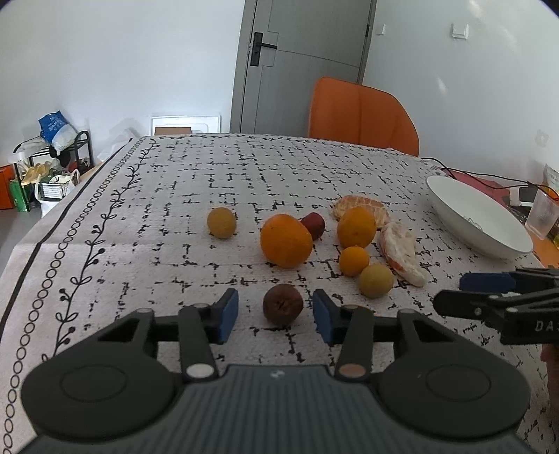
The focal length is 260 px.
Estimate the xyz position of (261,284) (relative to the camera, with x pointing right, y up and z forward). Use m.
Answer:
(-0.011, -0.038, 0.187)

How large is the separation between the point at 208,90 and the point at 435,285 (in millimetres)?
1667

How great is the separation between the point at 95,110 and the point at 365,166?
175.9 centimetres

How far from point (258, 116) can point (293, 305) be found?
167.9 cm

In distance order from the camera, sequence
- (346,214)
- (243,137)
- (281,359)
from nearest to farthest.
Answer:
(281,359)
(346,214)
(243,137)

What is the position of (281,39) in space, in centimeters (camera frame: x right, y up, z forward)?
(2.5, 123.2, 132.1)

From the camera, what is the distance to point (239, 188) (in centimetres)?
29.3

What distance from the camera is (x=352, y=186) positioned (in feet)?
1.135

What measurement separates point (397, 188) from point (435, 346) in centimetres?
36.9

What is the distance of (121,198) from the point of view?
249 mm

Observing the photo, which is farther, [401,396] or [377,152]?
[377,152]

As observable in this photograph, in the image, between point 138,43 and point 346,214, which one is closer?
point 346,214

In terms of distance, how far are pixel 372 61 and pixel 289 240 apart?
1.832m

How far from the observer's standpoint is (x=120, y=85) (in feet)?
4.078

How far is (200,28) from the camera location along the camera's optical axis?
117.0 cm

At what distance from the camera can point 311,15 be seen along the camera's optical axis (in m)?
1.239

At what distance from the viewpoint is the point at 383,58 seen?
1.305m

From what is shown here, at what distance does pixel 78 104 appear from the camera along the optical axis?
3.956ft

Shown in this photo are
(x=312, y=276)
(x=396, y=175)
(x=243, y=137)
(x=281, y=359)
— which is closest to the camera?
(x=281, y=359)

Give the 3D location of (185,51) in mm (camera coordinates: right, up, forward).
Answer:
(-566, 1122, 1242)

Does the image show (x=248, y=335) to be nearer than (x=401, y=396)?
No

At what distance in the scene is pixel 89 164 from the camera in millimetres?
1428

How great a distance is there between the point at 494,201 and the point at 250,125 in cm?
156.2
